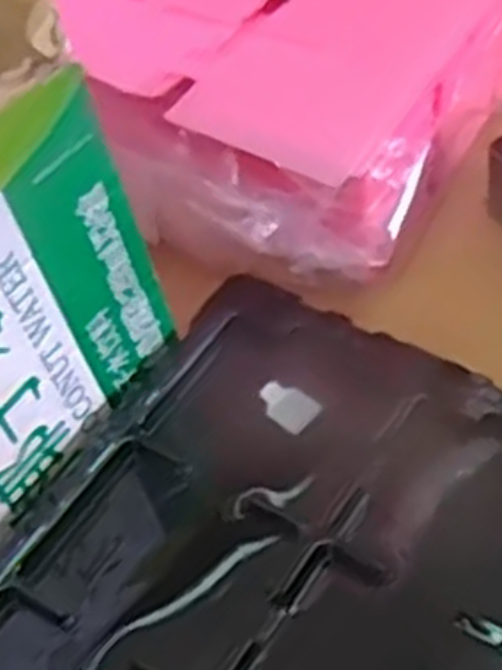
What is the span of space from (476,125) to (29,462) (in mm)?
327

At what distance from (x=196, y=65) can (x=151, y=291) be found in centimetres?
10.6

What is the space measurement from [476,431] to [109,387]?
17.0 cm

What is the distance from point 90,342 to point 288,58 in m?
0.162

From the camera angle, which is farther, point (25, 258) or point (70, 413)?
point (70, 413)

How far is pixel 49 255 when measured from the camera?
0.441 metres

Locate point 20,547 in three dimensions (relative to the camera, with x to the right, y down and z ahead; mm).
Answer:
(-98, 92, 474)

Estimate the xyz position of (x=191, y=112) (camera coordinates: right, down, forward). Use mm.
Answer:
(-25, -98, 472)

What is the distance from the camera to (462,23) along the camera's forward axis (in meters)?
0.533

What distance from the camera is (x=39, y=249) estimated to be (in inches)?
17.10

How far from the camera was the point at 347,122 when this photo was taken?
0.479m

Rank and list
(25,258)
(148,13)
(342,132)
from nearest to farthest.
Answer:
1. (25,258)
2. (342,132)
3. (148,13)

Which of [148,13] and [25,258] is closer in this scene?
[25,258]

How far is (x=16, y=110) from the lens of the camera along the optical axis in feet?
1.287

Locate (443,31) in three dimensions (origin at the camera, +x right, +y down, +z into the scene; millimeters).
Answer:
(97, -153, 529)

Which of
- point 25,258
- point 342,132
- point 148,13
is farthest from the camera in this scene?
point 148,13

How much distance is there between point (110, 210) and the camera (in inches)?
17.89

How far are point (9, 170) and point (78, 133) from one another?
0.033 meters

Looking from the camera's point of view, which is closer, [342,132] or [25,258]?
[25,258]

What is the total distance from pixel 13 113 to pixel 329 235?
0.191m

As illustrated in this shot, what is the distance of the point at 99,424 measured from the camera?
1.645 feet

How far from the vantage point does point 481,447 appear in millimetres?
470

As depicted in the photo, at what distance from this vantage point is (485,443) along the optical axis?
0.469 metres
